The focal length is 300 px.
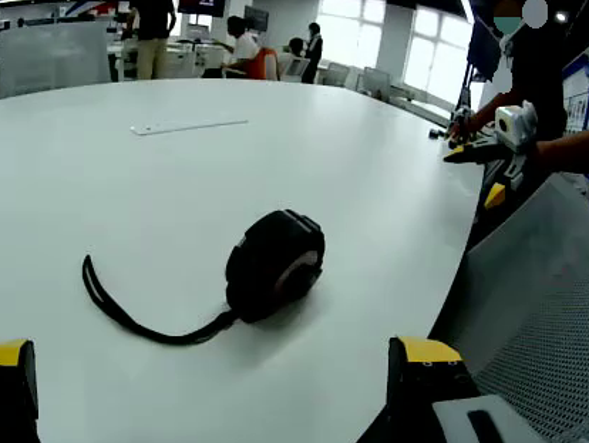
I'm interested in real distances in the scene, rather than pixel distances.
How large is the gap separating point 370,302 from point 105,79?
1.211m

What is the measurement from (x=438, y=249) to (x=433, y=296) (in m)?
0.109

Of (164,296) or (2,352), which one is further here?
(164,296)

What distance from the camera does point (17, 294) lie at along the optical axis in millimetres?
180

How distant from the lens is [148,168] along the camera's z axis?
0.416 m

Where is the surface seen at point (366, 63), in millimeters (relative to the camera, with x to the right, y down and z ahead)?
(1727, -3347, 5827)

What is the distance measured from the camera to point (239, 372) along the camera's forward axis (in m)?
0.205

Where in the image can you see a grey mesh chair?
(556, 306)

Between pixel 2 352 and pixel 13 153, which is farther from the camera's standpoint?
pixel 13 153

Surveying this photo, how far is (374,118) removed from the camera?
1.073 meters

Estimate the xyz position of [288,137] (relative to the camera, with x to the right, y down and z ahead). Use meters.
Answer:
(-0.011, -0.188, 0.662)

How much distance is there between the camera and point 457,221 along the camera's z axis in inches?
20.01

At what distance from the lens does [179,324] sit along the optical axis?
8.90 inches

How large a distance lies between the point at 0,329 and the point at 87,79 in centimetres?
110.8

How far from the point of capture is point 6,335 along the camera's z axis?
0.481 ft

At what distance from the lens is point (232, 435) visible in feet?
0.537

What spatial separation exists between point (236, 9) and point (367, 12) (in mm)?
3087

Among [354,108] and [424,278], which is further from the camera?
[354,108]
